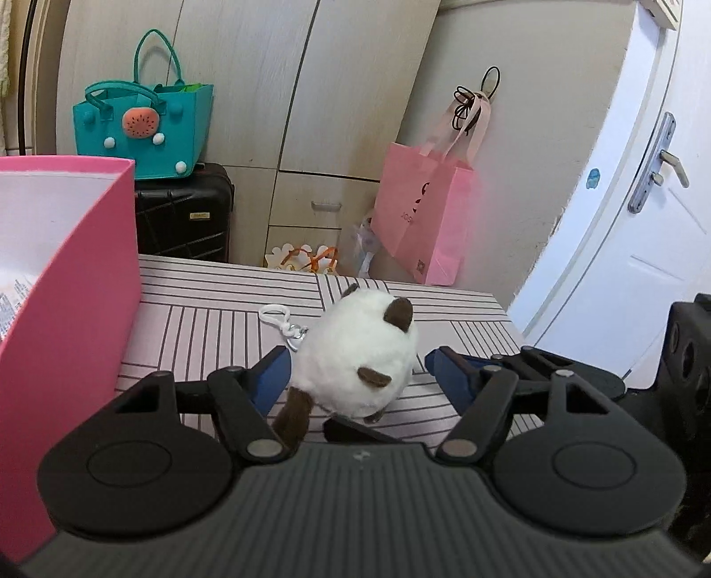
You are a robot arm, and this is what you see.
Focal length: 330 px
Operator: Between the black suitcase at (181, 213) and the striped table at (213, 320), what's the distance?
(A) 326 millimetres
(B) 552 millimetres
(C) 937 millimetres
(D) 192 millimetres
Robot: B
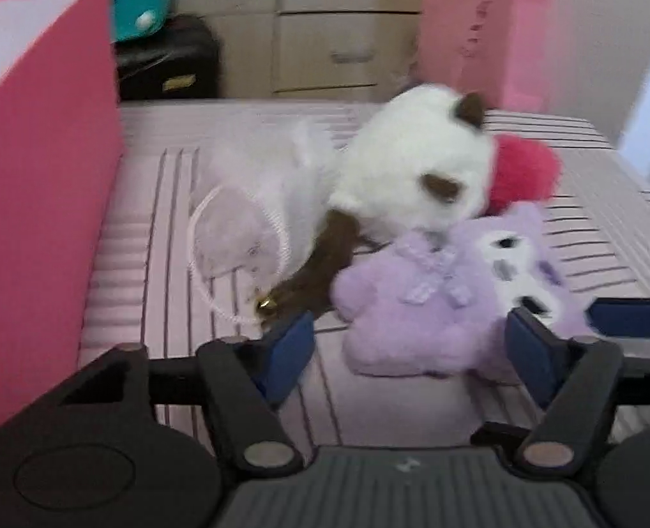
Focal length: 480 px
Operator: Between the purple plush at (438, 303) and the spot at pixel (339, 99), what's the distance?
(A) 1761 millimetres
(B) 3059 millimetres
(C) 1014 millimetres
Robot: C
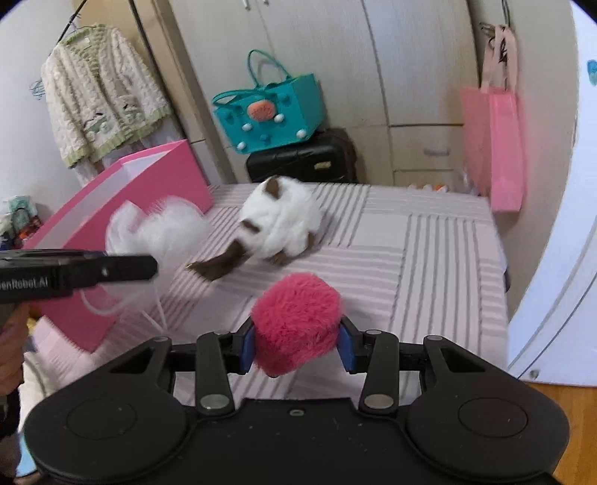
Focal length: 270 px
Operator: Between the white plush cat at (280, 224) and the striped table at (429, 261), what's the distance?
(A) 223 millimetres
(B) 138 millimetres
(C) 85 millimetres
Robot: B
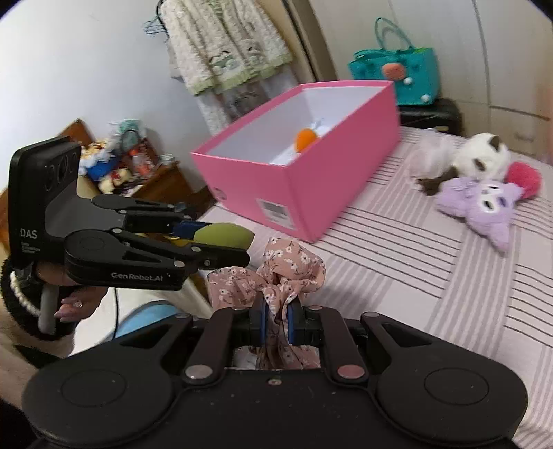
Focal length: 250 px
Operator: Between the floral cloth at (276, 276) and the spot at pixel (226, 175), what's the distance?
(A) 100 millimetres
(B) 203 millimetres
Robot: B
